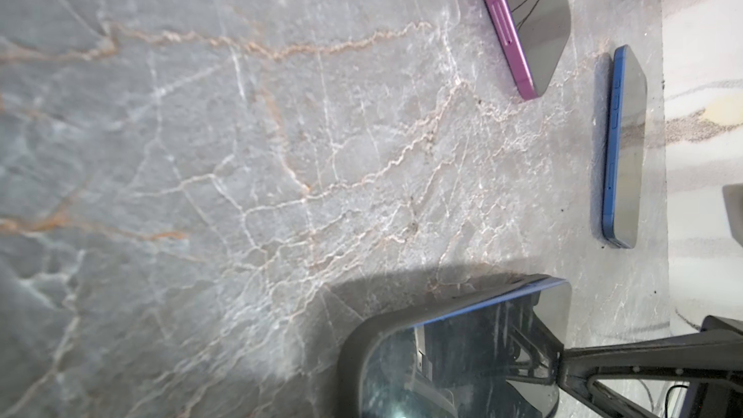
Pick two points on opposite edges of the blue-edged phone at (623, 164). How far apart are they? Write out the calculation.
Physical size ~ 15.1 cm
Edges: (618, 246), (632, 51)
Size in the image = sqrt((632 - 618)**2 + (246 - 51)**2) = 196 px
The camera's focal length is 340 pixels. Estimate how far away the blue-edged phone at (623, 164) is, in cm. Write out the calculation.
Distance = focal length * physical size / size in the image = 340 * 15.1 / 196 = 26.2 cm
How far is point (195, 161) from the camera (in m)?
0.075
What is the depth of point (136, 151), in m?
0.068
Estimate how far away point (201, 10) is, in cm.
7.6
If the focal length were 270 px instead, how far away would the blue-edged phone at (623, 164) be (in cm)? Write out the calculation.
Distance = focal length * physical size / size in the image = 270 * 15.1 / 196 = 20.8 cm
